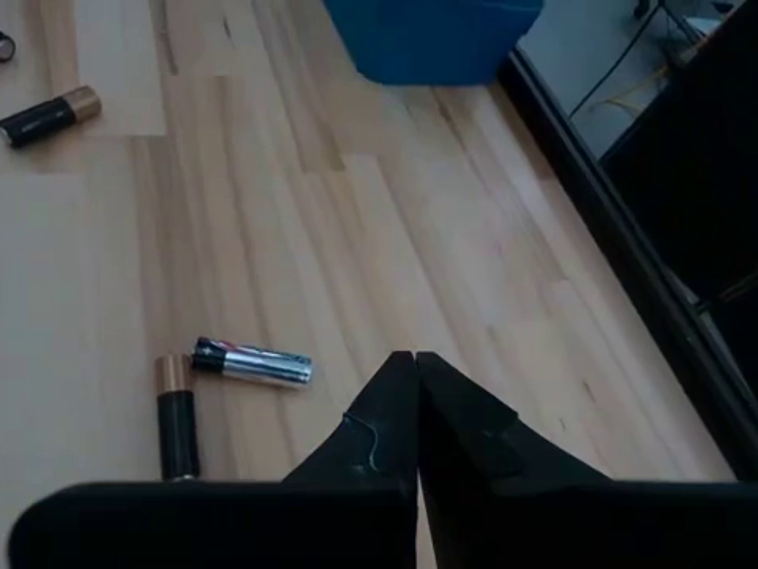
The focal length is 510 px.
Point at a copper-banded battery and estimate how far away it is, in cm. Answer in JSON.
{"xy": [35, 124], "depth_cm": 24.3}
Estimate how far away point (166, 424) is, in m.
0.191
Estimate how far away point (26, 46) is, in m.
0.281
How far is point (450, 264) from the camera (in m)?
0.284
